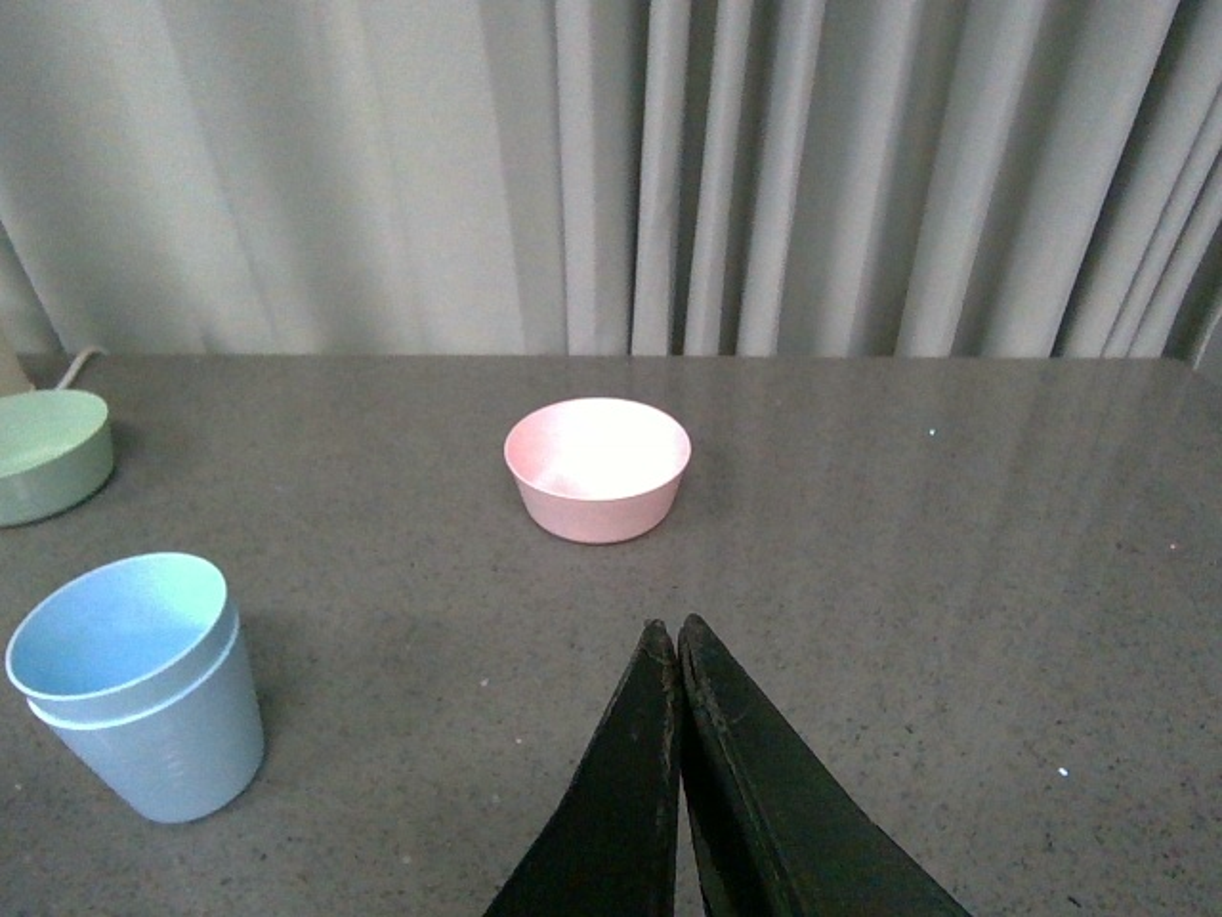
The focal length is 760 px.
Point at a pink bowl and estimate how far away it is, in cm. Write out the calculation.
Position in the image: (596, 463)
Opposite edges: (510, 470), (682, 470)
Apparent span = 682 − 510 = 172 px
Actual span ≈ 11.2 cm
Depth = focal length × actual span / apparent span = 760 × 11.2 / 172 = 49.5 cm
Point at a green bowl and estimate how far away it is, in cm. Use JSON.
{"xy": [65, 463], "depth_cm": 50.2}
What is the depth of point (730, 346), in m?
0.72
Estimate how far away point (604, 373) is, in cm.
68.5
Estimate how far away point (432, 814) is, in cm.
33.0
